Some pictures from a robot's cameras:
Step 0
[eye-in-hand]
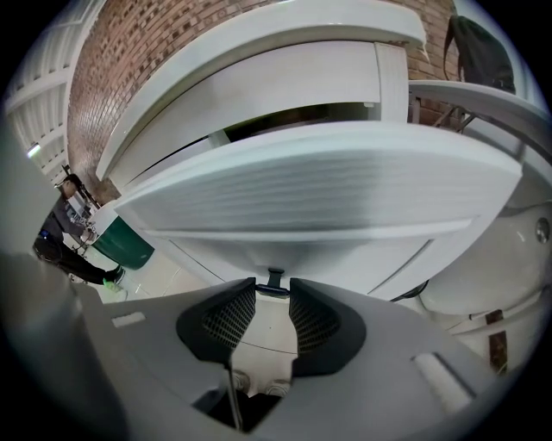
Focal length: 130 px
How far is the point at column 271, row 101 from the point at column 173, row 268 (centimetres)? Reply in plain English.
Somewhere around 123.5 centimeters.

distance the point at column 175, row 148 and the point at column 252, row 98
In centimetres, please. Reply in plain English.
Approximately 20.0 centimeters.

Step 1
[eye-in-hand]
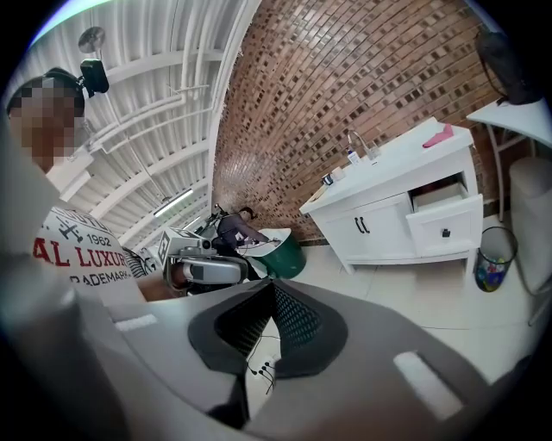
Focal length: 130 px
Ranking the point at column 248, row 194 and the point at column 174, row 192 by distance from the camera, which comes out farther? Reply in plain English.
The point at column 174, row 192, I'd say.

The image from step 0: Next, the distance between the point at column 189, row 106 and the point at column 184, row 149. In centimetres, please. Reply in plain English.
9.3 centimeters

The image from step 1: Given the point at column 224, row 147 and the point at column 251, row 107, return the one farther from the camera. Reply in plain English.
The point at column 224, row 147, I'd say.

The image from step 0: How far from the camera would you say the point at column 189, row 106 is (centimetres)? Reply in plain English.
The point at column 189, row 106 sits about 16.6 centimeters away.

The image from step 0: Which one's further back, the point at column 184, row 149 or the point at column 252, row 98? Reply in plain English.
My answer is the point at column 184, row 149.

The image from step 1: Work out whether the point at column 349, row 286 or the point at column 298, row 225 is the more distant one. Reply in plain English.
The point at column 298, row 225, it's more distant.

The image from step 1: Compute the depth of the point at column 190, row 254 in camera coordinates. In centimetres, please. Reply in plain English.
It's 20.2 centimeters away.

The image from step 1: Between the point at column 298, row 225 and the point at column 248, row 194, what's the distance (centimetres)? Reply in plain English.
I get 128.9 centimeters.

